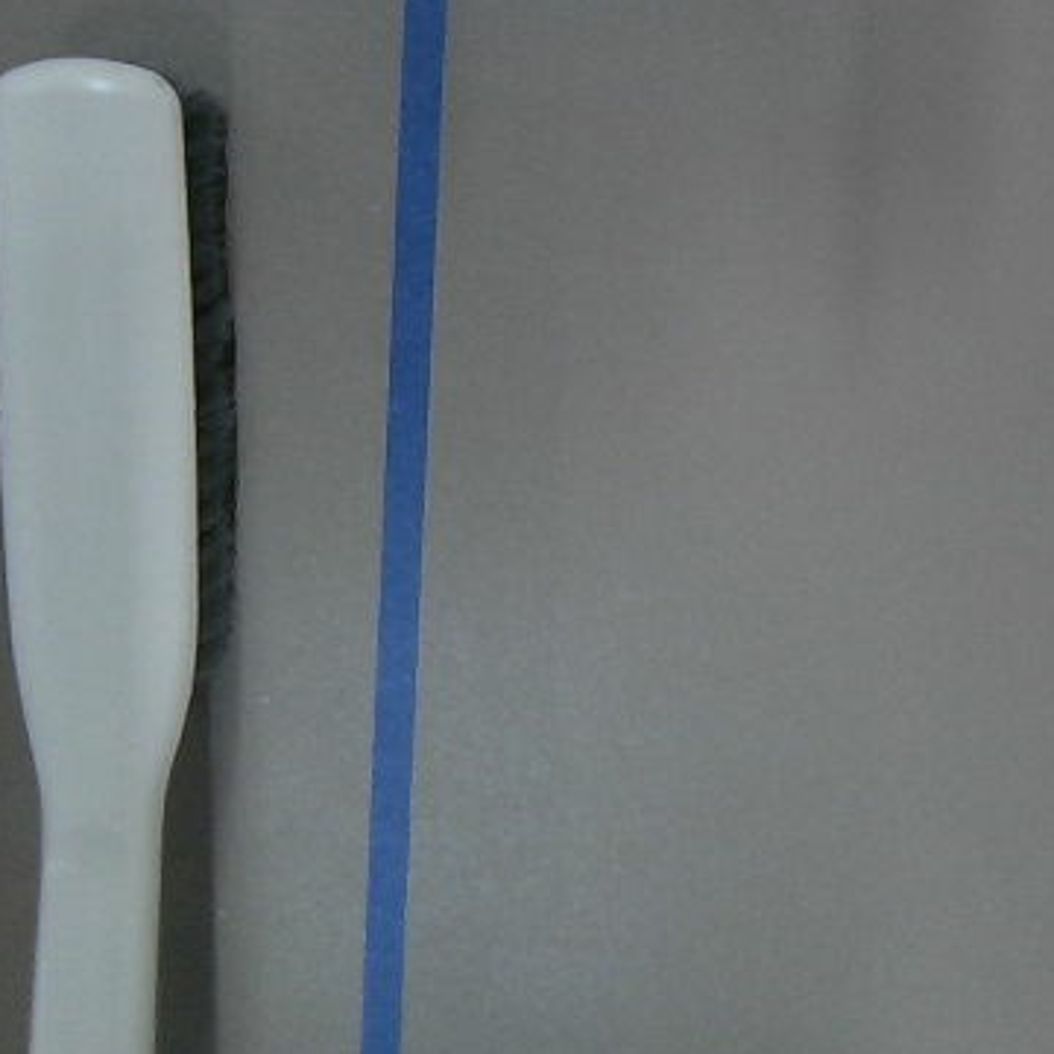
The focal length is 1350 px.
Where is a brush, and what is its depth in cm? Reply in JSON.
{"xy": [106, 168], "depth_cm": 28.1}
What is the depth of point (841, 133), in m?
0.33
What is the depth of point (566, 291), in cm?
33.1
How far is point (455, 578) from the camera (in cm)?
33.6
